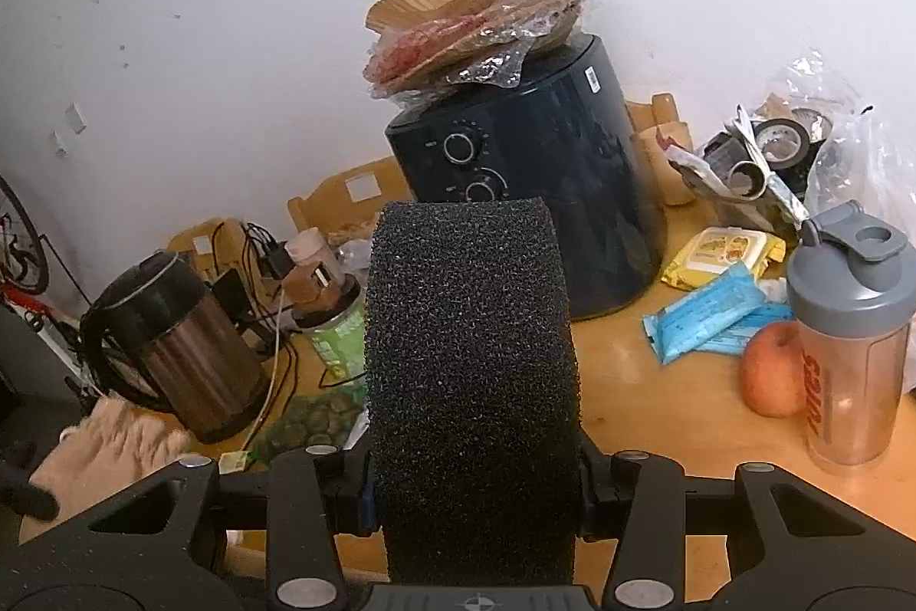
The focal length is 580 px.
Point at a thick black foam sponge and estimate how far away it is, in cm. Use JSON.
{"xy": [474, 357], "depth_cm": 10.4}
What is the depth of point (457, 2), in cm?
46.9
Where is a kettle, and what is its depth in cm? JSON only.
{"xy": [172, 340], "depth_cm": 66.7}
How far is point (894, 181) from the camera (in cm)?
39.5
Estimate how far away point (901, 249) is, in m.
0.24
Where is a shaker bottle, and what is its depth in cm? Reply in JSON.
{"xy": [852, 340], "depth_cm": 27.2}
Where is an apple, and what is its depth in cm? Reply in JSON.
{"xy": [773, 367], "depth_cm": 39.5}
